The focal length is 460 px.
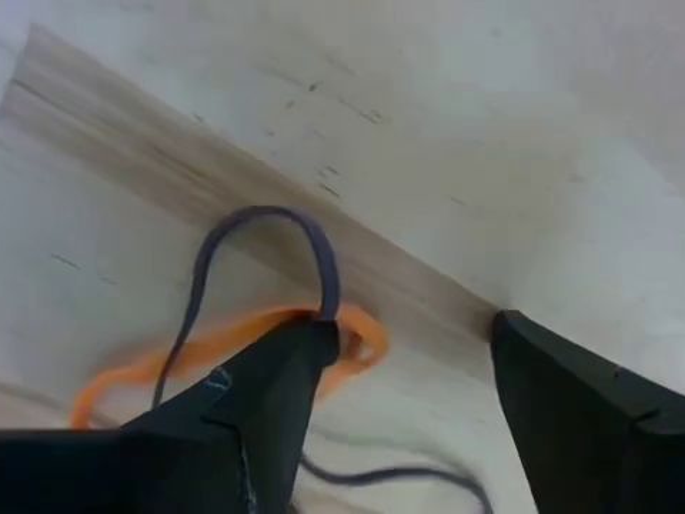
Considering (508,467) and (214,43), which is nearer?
(214,43)

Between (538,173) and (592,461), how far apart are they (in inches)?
2.14

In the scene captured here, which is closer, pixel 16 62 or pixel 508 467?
pixel 16 62

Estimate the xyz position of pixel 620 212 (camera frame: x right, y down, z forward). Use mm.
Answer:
(60, -10, 97)

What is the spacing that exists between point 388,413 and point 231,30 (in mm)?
92

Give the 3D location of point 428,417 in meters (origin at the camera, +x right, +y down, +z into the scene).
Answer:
(0.022, 0.041, 0.119)

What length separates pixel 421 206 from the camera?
0.311ft

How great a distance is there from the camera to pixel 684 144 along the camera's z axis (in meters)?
0.091

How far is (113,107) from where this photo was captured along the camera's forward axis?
3.33 inches

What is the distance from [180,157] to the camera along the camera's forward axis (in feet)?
0.291

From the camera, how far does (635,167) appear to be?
93 mm

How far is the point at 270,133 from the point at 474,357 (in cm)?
7.0

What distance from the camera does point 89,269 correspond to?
9.7 centimetres

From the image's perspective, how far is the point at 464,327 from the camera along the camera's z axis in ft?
0.353

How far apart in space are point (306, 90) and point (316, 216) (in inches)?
0.95

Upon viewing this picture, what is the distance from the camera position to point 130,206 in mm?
92

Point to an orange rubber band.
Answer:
(223, 350)

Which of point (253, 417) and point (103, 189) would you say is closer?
point (253, 417)
